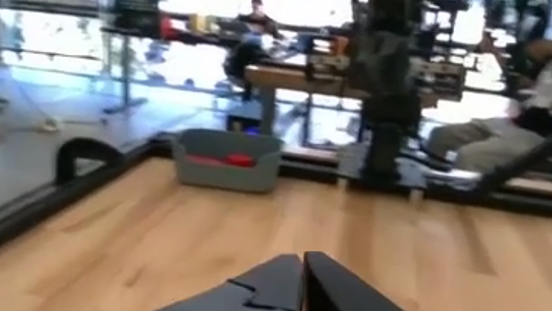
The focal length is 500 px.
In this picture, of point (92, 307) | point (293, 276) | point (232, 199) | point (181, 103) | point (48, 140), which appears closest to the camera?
point (293, 276)

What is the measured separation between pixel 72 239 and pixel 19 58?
16.172 ft

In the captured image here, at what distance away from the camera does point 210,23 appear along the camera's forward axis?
4.161 m

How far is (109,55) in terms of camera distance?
15.500 feet

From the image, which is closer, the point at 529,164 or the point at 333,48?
the point at 333,48

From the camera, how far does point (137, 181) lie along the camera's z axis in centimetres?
68.7

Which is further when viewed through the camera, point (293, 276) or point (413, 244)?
point (413, 244)

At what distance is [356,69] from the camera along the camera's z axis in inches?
22.51

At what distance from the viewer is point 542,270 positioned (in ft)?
1.797

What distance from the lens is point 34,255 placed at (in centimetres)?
46.4

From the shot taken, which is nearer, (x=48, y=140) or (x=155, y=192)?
(x=155, y=192)

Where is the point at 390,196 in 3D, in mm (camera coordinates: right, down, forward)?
(165, 61, 729)

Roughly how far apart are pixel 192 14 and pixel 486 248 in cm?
394.9

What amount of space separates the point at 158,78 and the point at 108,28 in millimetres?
658

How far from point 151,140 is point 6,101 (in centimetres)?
410.6

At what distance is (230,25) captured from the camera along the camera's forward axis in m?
3.939

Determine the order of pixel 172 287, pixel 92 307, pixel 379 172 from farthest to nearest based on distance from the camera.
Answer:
1. pixel 379 172
2. pixel 172 287
3. pixel 92 307

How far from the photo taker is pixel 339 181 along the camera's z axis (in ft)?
2.450

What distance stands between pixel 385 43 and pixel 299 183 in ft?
0.874

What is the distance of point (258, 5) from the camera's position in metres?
4.338

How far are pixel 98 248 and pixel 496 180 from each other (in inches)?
21.54

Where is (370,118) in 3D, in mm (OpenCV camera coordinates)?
(134, -51, 724)

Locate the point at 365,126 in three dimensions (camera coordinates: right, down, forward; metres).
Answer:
(0.132, -0.042, 0.751)
